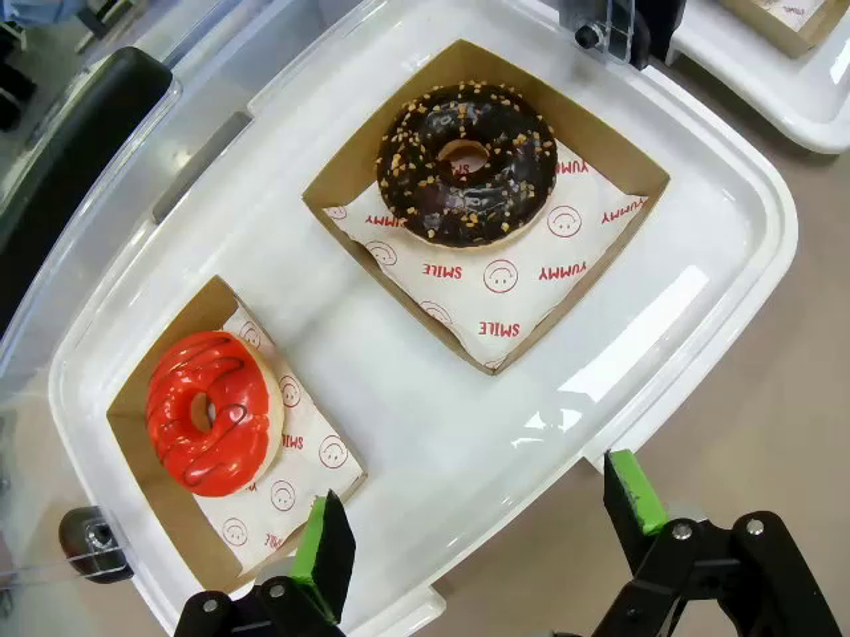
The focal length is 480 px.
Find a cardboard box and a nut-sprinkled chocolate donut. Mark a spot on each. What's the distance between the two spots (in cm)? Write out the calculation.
Cardboard box: pixel (789, 40), depth ≈ 19.9 cm
Nut-sprinkled chocolate donut: pixel (458, 211), depth ≈ 22.4 cm
Offset in the image plane ≈ 24.8 cm
Depth offset = 22.4 − 19.9 = 2.5 cm
Straight-line distance = √(offset in the image plane² + depth offset²) = √(24.8² + 2.5²) = 24.9 cm
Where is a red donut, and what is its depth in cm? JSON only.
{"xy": [219, 461], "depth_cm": 24.0}
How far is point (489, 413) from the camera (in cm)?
24.0
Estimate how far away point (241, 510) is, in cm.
26.0
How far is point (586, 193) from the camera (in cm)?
24.1
